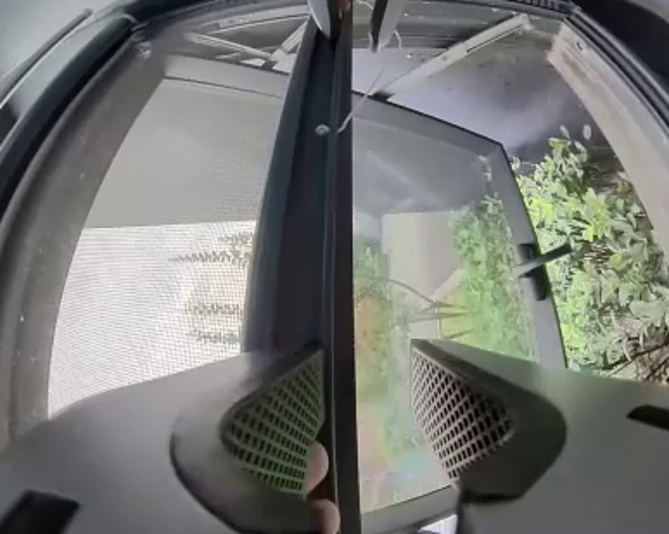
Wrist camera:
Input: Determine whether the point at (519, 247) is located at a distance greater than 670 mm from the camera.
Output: No.
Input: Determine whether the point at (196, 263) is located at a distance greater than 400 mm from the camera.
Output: No.
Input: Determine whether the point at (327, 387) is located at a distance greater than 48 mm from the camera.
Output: Yes.
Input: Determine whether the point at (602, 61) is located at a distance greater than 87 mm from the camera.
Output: Yes.
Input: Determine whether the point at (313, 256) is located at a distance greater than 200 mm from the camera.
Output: No.
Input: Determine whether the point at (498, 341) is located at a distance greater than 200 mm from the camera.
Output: Yes.
